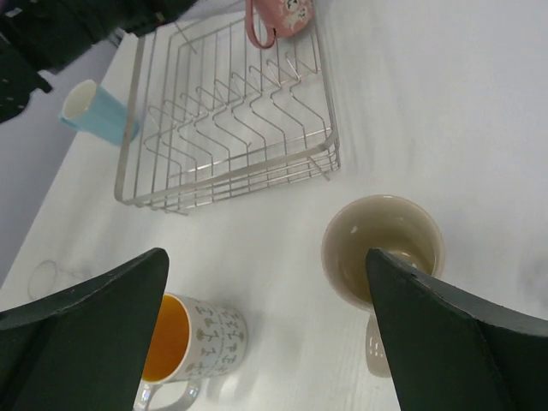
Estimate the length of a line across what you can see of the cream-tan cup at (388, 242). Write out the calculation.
True size ≈ 9.1 cm
Opposite edges: (326, 276), (433, 219)
Apparent size = √((433 - 326)² + (276 - 219)²) = 121 px
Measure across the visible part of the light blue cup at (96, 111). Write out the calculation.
True size ≈ 8.0 cm
Opposite edges: (89, 132), (105, 90)
Apparent size = √((105 - 89)² + (132 - 90)²) = 45 px
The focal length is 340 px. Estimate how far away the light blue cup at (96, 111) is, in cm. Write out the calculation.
Depth = focal length · true size / apparent size = 340 · 8.0 / 45 = 60.4 cm
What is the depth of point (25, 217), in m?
0.737
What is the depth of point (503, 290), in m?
0.328
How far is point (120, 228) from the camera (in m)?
0.587
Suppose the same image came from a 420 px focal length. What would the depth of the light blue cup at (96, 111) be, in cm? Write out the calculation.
Depth = focal length · true size / apparent size = 420 · 8.0 / 45 = 74.7 cm
